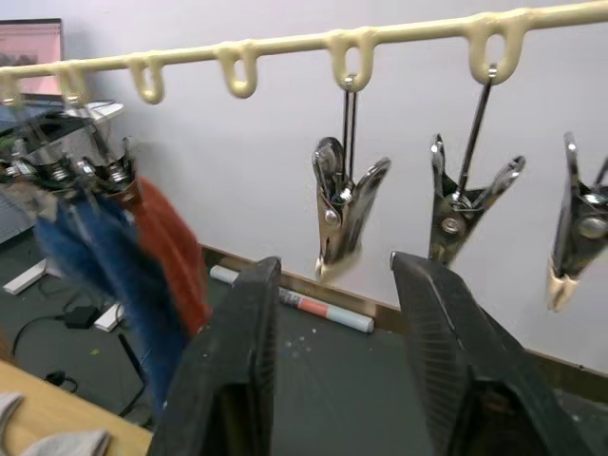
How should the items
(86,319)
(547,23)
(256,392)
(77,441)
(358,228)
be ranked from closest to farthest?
(256,392) < (547,23) < (358,228) < (77,441) < (86,319)

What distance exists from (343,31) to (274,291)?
0.083m

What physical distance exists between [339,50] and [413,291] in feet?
0.255

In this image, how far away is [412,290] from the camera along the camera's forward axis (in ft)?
0.286

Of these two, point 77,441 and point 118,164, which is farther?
point 77,441

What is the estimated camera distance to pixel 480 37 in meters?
0.102

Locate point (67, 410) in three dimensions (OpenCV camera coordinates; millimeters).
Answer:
(-176, 139, 273)

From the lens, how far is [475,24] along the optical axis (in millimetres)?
100

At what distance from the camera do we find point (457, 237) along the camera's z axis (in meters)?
0.163

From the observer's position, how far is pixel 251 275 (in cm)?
8.7

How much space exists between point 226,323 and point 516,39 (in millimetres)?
102

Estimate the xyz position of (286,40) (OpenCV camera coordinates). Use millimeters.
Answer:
(-5, -59, 118)

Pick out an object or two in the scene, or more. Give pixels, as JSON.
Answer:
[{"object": "empty metal clips", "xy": [341, 204]}]

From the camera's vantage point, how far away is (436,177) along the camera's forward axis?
0.539 ft

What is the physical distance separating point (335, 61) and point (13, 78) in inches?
5.42

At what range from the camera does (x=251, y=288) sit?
3.20 inches

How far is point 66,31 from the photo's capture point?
109.5cm

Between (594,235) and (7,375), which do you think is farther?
(7,375)
